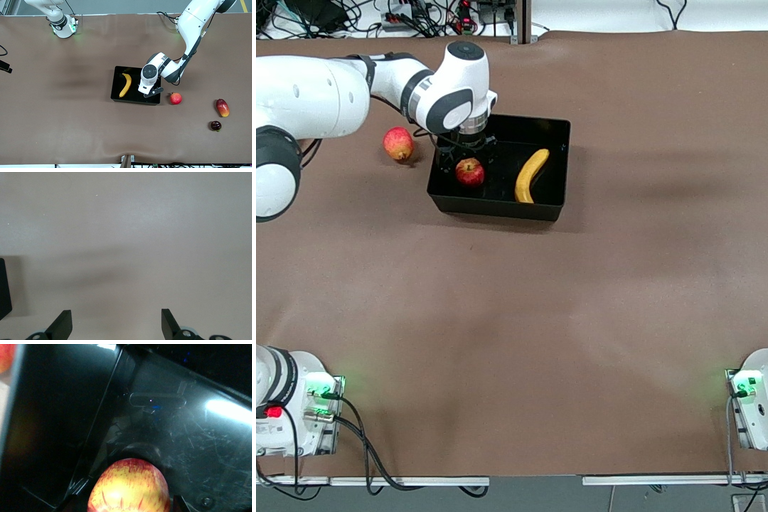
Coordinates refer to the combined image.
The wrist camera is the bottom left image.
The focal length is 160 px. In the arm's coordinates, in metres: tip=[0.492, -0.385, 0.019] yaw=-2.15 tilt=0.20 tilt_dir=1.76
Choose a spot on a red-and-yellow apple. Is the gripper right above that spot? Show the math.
Red-and-yellow apple: at (125, 487)
Going straight down, the gripper lands at: (125, 503)
Offset right in the picture ≈ 0.010 m
Offset up in the picture ≈ 0.041 m
Picture right, in the arm's axes = (cos(yaw), sin(yaw)) = (cos(-2.15), sin(-2.15)) = (-0.547, -0.837)
Picture up, in the arm's axes = (-sin(yaw), cos(yaw)) = (0.837, -0.547)
Move = offset right × picture right + offset up × picture up = 0.010 × (-0.547, -0.837) + 0.041 × (0.837, -0.547) = (0.029, -0.031) m
Goal = tip + move = (0.492, -0.385) + (0.029, -0.031) = (0.521, -0.416) m
Length of the move = √(0.029² + (-0.031)²) = 0.042 m
Lined up (within 0.02 m)? 0.042 ≥ 0.02, so no
